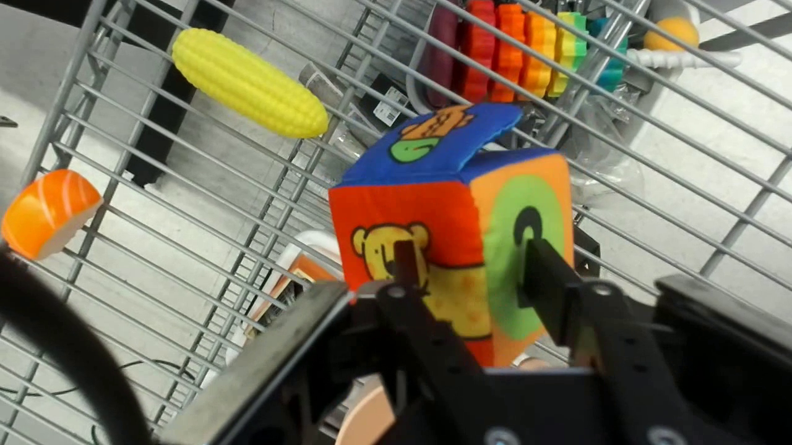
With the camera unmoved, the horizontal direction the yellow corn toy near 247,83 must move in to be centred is right.
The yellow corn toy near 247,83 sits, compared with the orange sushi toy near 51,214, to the right in the photo.
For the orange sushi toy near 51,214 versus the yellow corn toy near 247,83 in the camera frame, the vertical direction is down.
